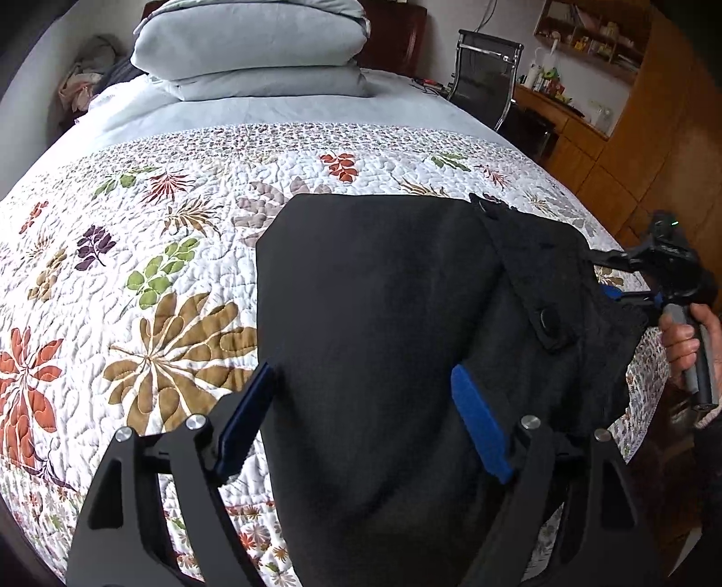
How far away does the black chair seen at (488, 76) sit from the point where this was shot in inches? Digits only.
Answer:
39.9
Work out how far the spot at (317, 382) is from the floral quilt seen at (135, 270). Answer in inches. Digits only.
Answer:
9.7
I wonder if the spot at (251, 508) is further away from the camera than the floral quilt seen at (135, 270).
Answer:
nope
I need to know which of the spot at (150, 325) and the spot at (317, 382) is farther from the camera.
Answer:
spot at (150, 325)
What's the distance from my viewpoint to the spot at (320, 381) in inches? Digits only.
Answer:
4.8
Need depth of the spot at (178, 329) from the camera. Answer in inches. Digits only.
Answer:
7.5
